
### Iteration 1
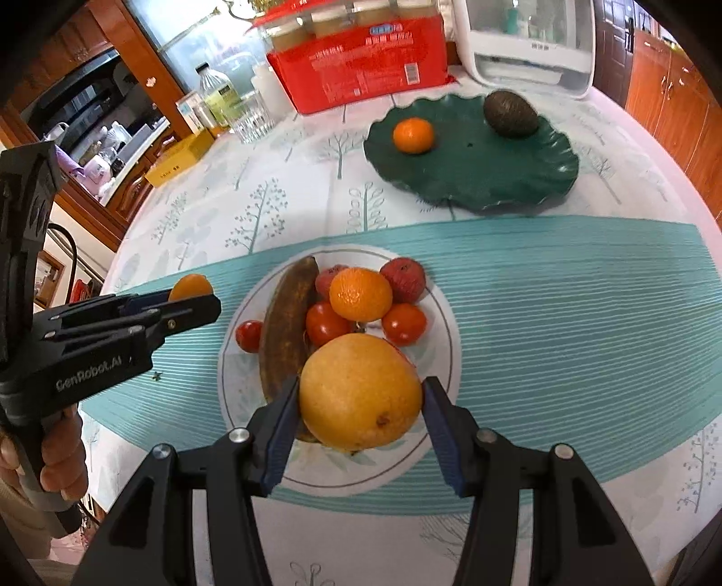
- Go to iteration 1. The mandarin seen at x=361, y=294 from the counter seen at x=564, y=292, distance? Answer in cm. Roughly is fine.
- 16cm

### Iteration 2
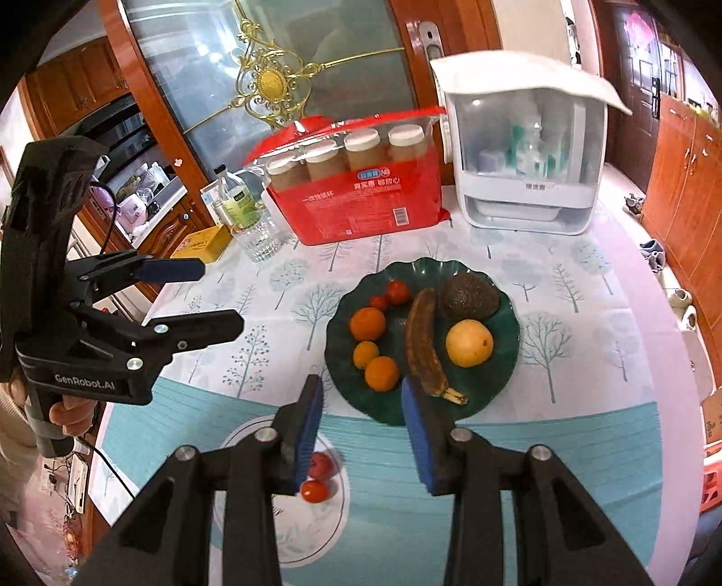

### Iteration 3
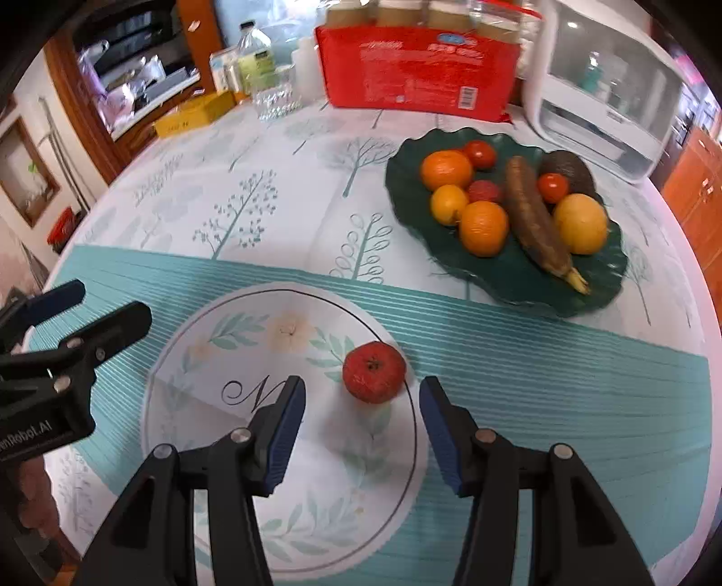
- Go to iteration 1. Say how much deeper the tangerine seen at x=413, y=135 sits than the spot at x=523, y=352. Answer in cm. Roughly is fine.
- 8cm

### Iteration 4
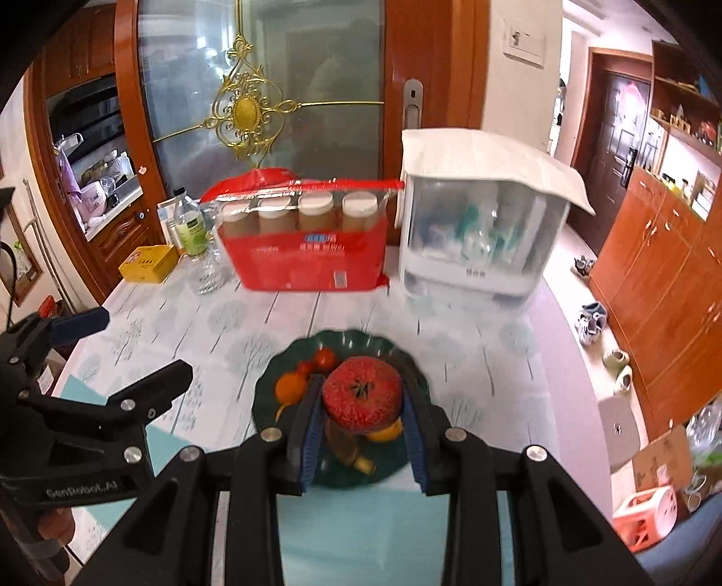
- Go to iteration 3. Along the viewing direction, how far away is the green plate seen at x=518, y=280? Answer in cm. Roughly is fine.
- 17cm
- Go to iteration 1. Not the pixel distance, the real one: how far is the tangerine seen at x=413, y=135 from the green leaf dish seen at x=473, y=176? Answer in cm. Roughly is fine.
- 8cm
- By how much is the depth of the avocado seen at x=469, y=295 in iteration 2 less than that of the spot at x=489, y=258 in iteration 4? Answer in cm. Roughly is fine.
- 10cm
